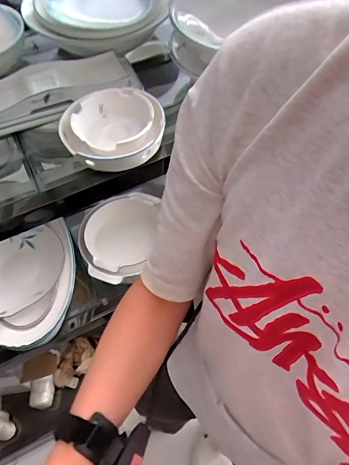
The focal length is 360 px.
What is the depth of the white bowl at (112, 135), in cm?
71.4
